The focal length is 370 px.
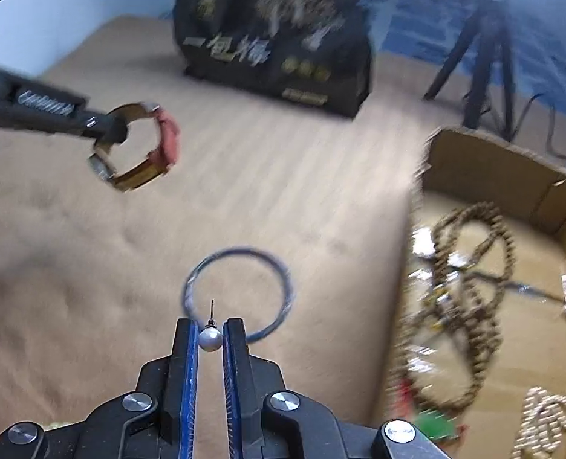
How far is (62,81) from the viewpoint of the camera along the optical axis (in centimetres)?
44.7

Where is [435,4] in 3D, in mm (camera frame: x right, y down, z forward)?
(451, -604, 828)

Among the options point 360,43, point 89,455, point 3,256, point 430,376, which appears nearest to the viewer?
point 89,455

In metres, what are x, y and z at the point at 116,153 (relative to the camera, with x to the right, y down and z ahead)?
(-0.163, -0.077, 0.337)

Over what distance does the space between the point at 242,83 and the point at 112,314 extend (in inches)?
12.01

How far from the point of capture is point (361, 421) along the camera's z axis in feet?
0.628

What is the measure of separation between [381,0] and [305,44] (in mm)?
612

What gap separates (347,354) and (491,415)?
0.350 feet

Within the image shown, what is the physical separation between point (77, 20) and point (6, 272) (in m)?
0.501

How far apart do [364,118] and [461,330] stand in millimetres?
250

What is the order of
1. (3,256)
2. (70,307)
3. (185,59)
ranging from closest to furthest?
(70,307)
(3,256)
(185,59)

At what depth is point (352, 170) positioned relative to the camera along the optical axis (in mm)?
330

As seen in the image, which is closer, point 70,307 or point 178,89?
point 70,307

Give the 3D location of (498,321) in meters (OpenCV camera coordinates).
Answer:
(0.158, 0.063, 0.229)

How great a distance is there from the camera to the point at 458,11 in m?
0.817

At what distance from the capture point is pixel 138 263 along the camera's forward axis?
0.255 m

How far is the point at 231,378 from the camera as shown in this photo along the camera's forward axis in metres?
0.086

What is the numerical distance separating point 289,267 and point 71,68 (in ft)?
1.581

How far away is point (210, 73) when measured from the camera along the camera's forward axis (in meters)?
0.425

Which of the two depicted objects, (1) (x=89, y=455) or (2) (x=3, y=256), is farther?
(2) (x=3, y=256)

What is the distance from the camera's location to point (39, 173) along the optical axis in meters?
0.316

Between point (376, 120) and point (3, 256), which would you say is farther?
point (376, 120)

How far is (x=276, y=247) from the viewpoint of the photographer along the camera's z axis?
0.887 feet
